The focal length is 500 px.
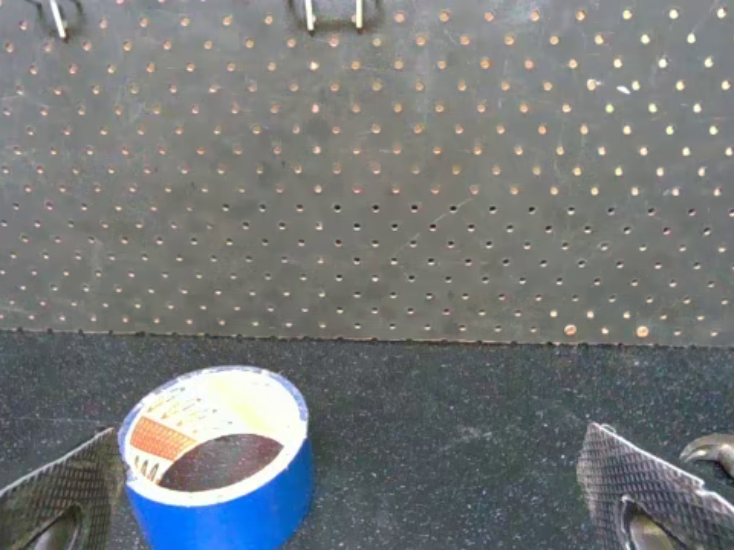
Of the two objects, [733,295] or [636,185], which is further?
[733,295]

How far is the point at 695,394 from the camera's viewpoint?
1.082ft

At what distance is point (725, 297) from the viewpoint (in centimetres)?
35.7

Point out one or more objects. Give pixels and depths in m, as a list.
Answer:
- tape roll (217, 457): 0.285 m

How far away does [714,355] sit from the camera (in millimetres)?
364

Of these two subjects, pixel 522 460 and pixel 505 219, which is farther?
pixel 505 219

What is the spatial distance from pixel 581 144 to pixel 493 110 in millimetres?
61

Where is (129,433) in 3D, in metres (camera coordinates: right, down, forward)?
(-0.115, 0.076, 0.237)

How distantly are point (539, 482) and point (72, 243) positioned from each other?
35.1cm

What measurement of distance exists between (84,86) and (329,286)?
208mm

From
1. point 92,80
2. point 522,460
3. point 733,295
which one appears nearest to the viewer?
point 522,460

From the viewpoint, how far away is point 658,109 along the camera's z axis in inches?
12.14

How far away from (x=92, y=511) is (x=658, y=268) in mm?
366

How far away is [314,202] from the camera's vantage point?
0.340 metres

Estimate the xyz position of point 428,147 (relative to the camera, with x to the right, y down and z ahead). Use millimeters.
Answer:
(39, -81, 320)

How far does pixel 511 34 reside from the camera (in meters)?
0.292

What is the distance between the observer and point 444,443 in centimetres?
29.5

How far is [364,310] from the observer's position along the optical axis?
14.65 inches
